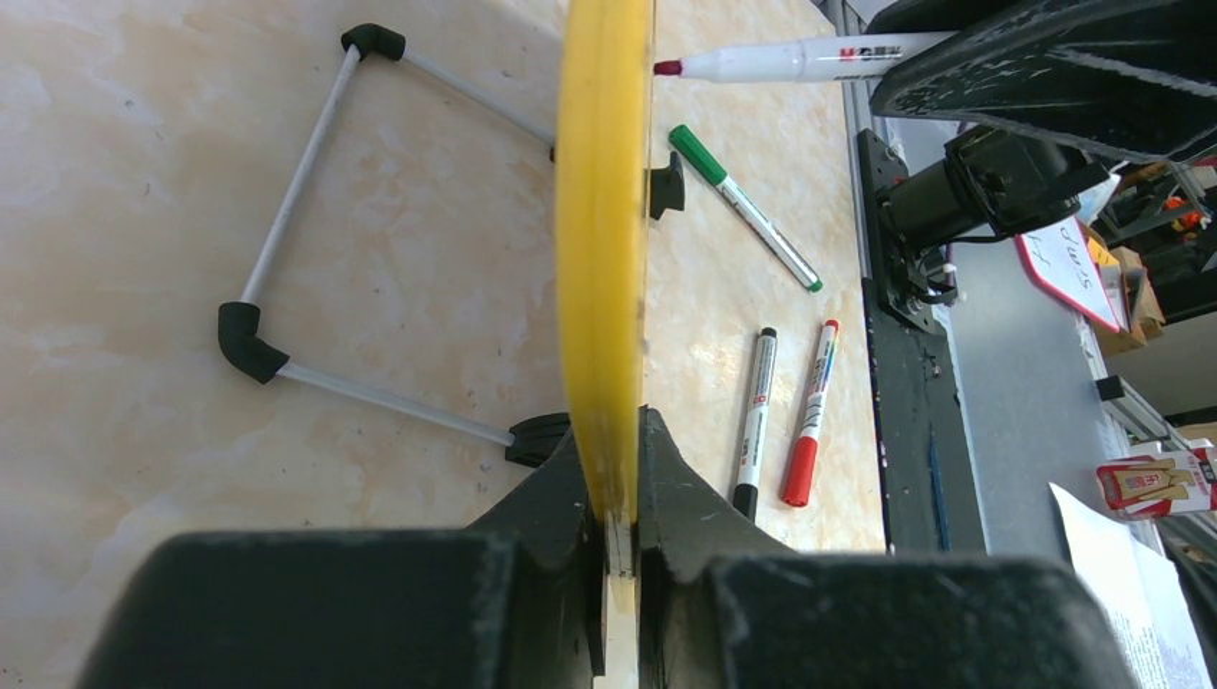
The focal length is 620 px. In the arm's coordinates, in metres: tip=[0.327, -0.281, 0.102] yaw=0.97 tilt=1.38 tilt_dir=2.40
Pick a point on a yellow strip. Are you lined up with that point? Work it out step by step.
Yellow strip: at (606, 61)
Spot straight below the gripper: (468, 495)
Offset right in the image ≈ -0.059 m, after correcting for the viewing angle (in raw pixels, the point is right of the landing spot)
Offset up in the image ≈ 0.002 m
Image right, in the arm's axes = (cos(yaw), sin(yaw)) = (cos(0.97), sin(0.97)) = (0.565, 0.825)
Image up, in the arm's axes = (-sin(yaw), cos(yaw)) = (-0.825, 0.565)
Move = offset right × image right + offset up × image up = -0.059 × (0.565, 0.825) + 0.002 × (-0.825, 0.565) = (-0.035, -0.048) m
Goal = tip + move = (0.327, -0.281) + (-0.035, -0.048) = (0.292, -0.329) m
Distance to move = √((-0.035)² + (-0.048)²) = 0.059 m
Lined up (within 0.02 m)? 0.059 ≥ 0.02, so no
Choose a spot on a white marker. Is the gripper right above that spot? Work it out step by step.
White marker: at (834, 58)
Spot straight below the gripper: (468, 495)
Offset right in the image ≈ 0.017 m
Offset up in the image ≈ 0.076 m
Image right, in the arm's axes = (cos(yaw), sin(yaw)) = (cos(0.97), sin(0.97)) = (0.565, 0.825)
Image up, in the arm's axes = (-sin(yaw), cos(yaw)) = (-0.825, 0.565)
Move = offset right × image right + offset up × image up = 0.017 × (0.565, 0.825) + 0.076 × (-0.825, 0.565) = (-0.053, 0.057) m
Goal = tip + move = (0.327, -0.281) + (-0.053, 0.057) = (0.274, -0.224) m
Distance to move = √((-0.053)² + 0.057²) = 0.078 m
Lined up (within 0.02 m)? 0.078 ≥ 0.02, so no
